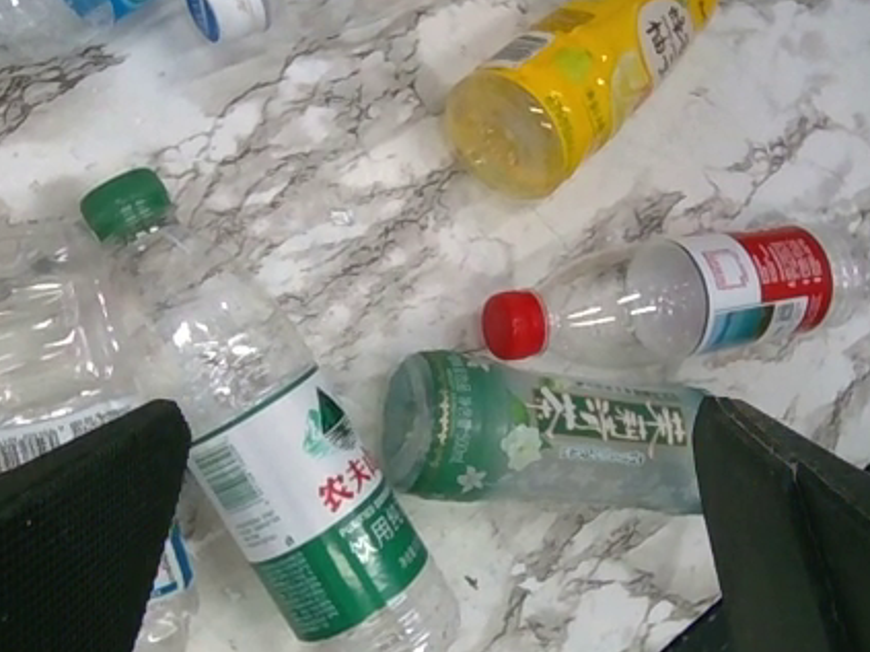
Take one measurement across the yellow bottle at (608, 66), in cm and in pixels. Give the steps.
True size ≈ 5.9 cm
Edges: (556, 10), (640, 101)
Size in the image = √((640 − 556)² + (101 − 10)²) = 124 px
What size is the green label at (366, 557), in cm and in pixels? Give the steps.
True size ≈ 5.8 cm
Edges: (282, 610), (413, 528)
Size in the image = √((413 − 282)² + (610 − 528)²) = 155 px
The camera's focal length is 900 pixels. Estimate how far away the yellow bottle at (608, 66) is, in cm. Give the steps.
Depth = focal length × true size ÷ size in the image = 900 × 5.9 ÷ 124 = 42.8 cm
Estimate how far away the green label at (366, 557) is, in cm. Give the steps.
Depth = focal length × true size ÷ size in the image = 900 × 5.8 ÷ 155 = 33.7 cm
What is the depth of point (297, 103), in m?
0.418
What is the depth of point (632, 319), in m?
0.444
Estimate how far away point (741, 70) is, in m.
0.556
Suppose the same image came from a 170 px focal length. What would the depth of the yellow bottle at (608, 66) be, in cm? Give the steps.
Depth = focal length × true size ÷ size in the image = 170 × 5.9 ÷ 124 = 8.1 cm
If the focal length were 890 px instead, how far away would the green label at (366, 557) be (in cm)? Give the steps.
Depth = focal length × true size ÷ size in the image = 890 × 5.8 ÷ 155 = 33.3 cm
